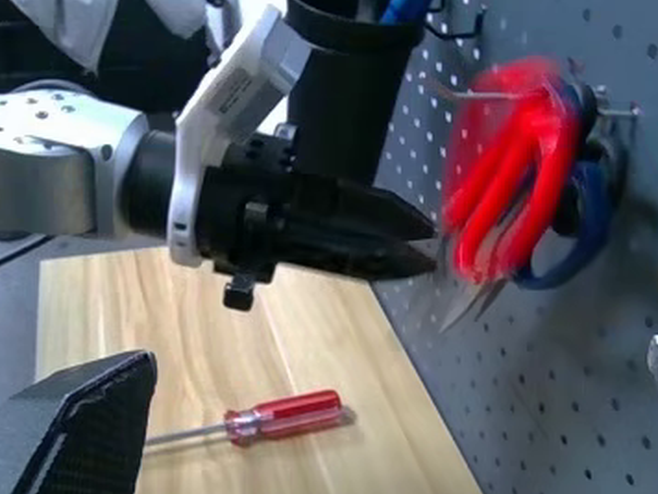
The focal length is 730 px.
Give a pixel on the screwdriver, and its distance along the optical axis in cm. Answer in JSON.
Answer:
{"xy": [257, 420], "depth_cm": 51.0}

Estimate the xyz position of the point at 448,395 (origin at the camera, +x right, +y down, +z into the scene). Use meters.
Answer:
(0.086, 0.107, 0.521)

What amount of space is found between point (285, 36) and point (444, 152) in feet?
0.611

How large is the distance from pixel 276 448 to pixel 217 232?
217 mm

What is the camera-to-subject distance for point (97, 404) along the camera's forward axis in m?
0.080

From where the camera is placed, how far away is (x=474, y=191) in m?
0.333

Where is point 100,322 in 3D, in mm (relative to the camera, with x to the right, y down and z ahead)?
(-193, 64, 617)

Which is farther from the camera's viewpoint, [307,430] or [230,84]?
[307,430]

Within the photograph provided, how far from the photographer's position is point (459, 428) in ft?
1.650

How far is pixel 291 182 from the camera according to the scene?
346 millimetres

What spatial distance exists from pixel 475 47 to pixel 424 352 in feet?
0.790

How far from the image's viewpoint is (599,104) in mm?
304

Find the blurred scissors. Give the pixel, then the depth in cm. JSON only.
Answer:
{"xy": [509, 191], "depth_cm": 31.2}

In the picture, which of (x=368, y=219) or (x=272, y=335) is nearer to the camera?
(x=368, y=219)

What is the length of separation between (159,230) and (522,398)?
0.718ft

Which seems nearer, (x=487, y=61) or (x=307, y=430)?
(x=487, y=61)

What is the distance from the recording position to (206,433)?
50.9 centimetres

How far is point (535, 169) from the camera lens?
0.996ft

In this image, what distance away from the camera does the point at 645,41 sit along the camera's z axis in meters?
0.283
